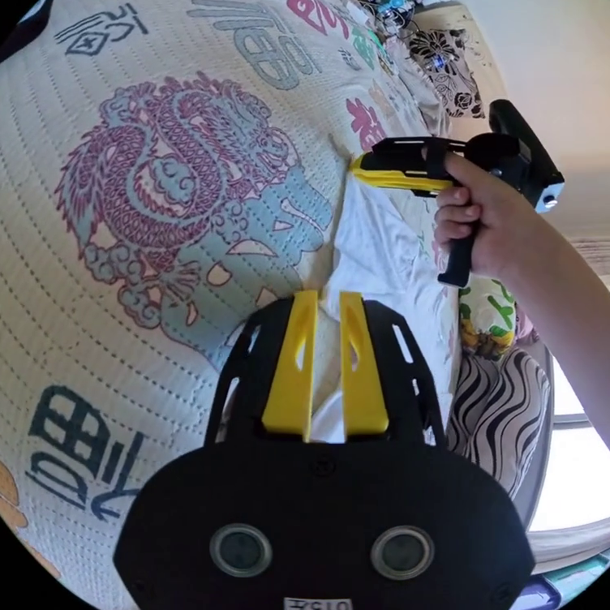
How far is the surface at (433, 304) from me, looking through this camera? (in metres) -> 0.448
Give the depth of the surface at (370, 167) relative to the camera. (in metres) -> 0.209
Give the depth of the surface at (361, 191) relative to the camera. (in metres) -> 0.238
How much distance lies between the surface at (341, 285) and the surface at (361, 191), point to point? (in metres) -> 0.119
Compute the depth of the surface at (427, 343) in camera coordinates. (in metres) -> 0.410
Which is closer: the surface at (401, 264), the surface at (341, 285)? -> surface at (341, 285)
